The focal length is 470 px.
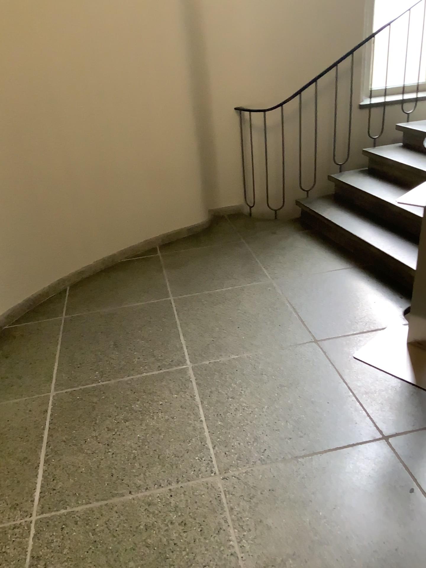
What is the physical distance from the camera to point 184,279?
3236mm

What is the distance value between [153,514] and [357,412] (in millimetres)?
924

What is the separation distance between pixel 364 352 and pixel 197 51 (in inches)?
105

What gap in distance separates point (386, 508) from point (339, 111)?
3489 millimetres

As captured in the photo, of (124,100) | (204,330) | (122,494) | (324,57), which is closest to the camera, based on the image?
(122,494)

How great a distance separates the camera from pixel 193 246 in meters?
3.75

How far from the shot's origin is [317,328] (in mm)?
2578

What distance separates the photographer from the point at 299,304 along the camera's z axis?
2.82 m

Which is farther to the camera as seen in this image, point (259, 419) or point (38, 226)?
point (38, 226)

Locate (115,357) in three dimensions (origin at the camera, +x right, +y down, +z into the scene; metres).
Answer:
(-0.51, 0.42, 2.50)

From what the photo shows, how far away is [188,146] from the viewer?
3711mm

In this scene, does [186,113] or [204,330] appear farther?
[186,113]

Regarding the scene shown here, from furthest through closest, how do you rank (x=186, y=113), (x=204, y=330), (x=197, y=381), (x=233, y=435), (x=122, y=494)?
1. (x=186, y=113)
2. (x=204, y=330)
3. (x=197, y=381)
4. (x=233, y=435)
5. (x=122, y=494)

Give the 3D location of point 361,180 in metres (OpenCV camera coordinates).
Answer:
(1.22, -0.80, 3.85)

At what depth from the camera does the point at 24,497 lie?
1.76 metres

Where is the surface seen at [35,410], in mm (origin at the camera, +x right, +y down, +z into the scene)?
(-815, 612, 2174)

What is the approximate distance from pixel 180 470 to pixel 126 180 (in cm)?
229

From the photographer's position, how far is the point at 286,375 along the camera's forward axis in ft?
7.40

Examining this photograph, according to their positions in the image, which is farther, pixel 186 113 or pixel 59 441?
pixel 186 113

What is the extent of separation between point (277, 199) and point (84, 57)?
2.07 m

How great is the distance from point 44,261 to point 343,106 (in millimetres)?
2898

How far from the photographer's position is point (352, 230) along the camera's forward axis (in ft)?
10.9

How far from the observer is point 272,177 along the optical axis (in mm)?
4281
